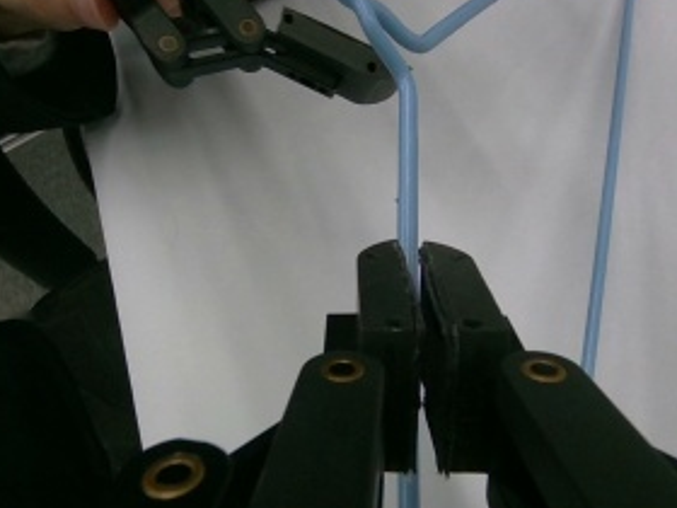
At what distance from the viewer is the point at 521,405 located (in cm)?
6.2

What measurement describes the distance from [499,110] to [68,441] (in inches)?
11.96

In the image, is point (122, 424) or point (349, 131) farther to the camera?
point (122, 424)

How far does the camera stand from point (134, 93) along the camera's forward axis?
0.310 m

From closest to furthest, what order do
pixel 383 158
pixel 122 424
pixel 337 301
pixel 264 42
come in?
1. pixel 264 42
2. pixel 337 301
3. pixel 383 158
4. pixel 122 424

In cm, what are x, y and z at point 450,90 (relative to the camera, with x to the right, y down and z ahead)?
(5.4, -7.8, 24.9)

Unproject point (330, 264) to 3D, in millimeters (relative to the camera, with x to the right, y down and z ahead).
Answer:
(-3, 5, 232)

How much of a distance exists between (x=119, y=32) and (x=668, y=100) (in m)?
0.311

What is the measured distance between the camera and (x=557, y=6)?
0.821 ft

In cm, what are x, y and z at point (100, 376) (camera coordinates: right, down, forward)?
(-15.7, 8.1, 35.5)

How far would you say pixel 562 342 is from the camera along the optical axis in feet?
0.630

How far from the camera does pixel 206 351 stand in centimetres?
23.2

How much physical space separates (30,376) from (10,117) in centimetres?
15.9

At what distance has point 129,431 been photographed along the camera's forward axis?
0.335 m

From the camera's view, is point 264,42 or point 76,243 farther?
point 76,243

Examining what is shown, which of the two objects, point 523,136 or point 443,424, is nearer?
point 443,424

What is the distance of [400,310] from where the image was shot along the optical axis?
0.080 m

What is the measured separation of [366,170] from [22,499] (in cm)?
23.4

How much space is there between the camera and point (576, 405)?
0.061m

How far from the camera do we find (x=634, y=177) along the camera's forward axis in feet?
0.680

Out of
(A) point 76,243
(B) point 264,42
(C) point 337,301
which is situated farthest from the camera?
(A) point 76,243

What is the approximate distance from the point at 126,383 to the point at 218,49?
0.860ft

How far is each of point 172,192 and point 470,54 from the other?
0.164m
